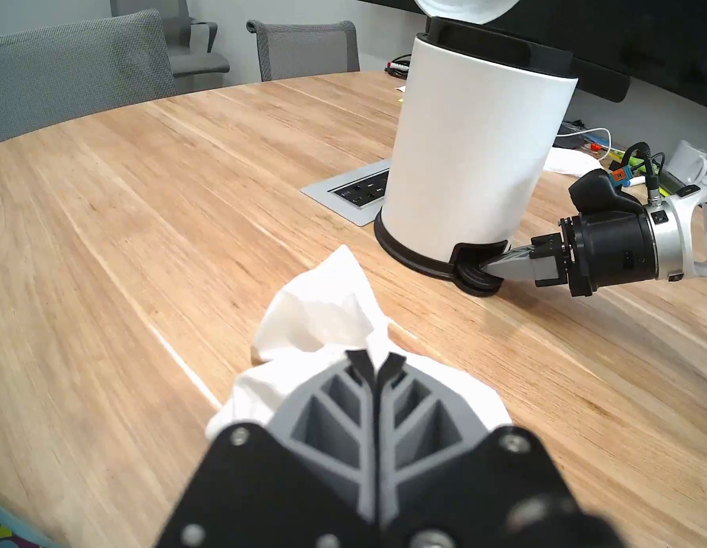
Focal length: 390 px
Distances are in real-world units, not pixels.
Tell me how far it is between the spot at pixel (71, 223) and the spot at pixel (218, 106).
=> I'd say 47.3 centimeters.
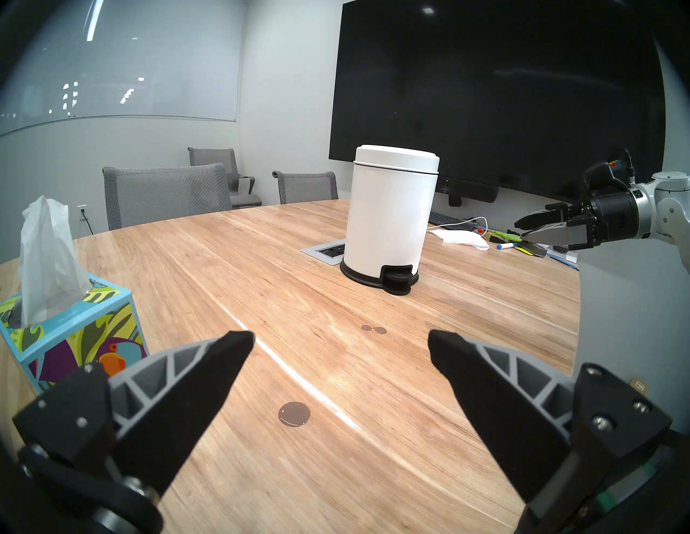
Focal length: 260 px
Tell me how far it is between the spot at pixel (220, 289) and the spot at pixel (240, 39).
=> I'd say 289.5 centimeters.
